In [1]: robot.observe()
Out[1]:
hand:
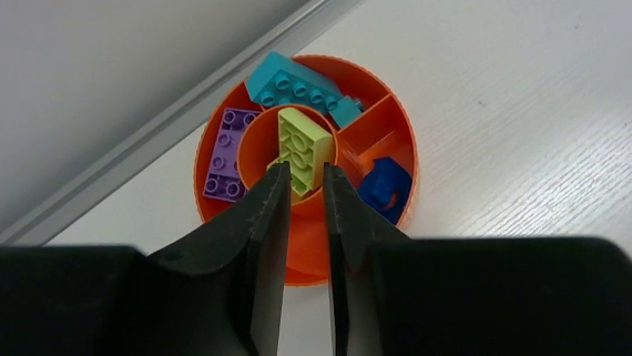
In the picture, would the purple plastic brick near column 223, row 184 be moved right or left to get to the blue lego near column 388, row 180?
right
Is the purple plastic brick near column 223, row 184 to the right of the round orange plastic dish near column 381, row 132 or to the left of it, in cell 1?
left
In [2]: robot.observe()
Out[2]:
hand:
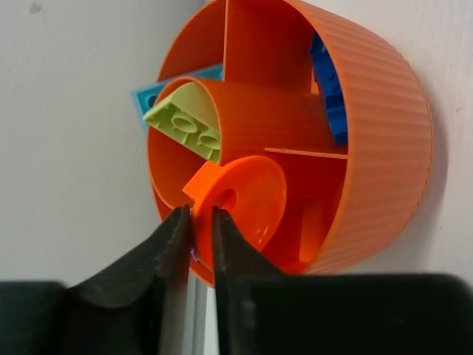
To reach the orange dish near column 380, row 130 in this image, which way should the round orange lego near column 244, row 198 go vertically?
up
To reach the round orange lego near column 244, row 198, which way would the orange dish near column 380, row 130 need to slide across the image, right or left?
left
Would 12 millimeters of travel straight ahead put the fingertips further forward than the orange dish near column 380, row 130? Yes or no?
No
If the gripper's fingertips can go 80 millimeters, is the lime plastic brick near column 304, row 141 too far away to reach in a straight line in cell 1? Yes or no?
Yes
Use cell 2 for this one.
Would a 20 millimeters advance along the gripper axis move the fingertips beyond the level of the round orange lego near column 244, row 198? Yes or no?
Yes
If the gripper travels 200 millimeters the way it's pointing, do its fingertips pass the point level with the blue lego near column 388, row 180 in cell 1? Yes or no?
Yes
